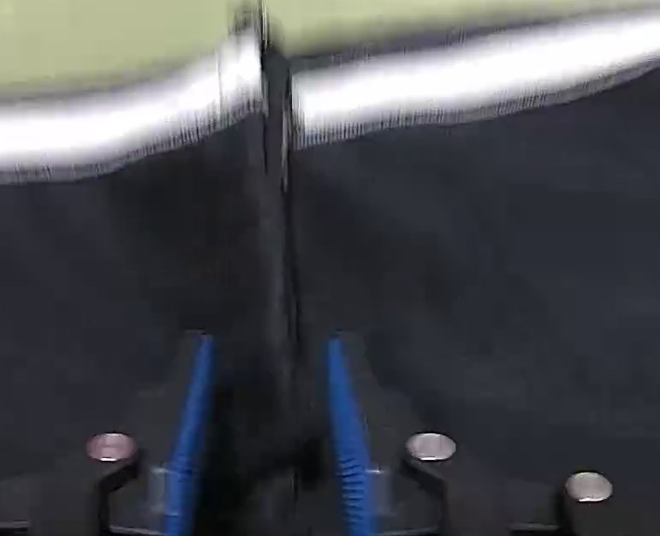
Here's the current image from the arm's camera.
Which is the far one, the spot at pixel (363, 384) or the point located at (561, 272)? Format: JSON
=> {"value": "point located at (561, 272)"}
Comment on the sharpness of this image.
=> The image is blurry, with smearing most obvious along the white band near the top.
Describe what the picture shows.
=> Two blue-lined gripper jaws point toward a large, dark, blurred surface split by a vertical dark strip, with a white band and a yellowish-green area above it and round, pale metallic-looking discs near the bottom.
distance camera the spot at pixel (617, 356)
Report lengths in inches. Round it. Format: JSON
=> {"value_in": 6}
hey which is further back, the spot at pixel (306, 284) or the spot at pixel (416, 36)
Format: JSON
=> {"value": "spot at pixel (416, 36)"}
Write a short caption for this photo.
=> A gripper with blue-lined jaws faces a dark surface with a bright white band along its top.
